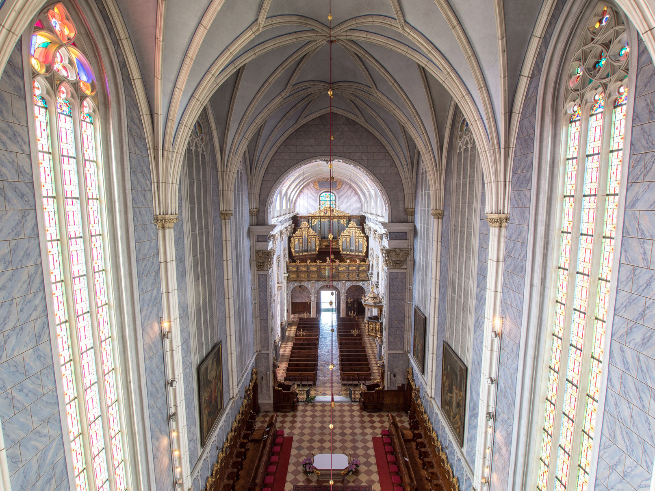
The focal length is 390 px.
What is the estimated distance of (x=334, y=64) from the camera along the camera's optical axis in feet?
51.5

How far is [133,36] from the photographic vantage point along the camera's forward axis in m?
7.94

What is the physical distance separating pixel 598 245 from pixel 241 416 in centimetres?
1558

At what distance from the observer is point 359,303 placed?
3855 cm

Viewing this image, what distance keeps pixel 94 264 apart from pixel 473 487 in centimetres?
1144

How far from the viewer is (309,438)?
18531mm

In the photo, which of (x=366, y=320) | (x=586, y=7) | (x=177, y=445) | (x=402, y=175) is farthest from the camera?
(x=366, y=320)

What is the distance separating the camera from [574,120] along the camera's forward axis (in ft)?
24.3

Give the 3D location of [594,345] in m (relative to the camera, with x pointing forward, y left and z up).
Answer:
(6.82, -4.70, -1.77)

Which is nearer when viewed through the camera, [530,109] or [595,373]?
[595,373]

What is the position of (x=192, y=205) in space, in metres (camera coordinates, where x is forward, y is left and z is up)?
(11.87, 4.08, 1.21)

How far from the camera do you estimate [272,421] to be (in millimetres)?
18448

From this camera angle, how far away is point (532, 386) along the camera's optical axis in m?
8.30

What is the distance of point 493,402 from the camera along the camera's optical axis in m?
10.2

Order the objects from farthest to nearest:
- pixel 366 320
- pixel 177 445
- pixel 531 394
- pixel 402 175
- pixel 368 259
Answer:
pixel 368 259
pixel 366 320
pixel 402 175
pixel 177 445
pixel 531 394

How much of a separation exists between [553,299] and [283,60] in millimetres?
11068

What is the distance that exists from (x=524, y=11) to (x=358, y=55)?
24.5ft

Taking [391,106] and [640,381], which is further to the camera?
[391,106]

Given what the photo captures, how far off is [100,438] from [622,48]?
37.1ft

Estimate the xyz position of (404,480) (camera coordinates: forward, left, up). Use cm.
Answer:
(1491, -296, -904)

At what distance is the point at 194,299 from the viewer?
11.7 metres

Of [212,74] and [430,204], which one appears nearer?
[212,74]

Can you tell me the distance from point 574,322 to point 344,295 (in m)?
28.8
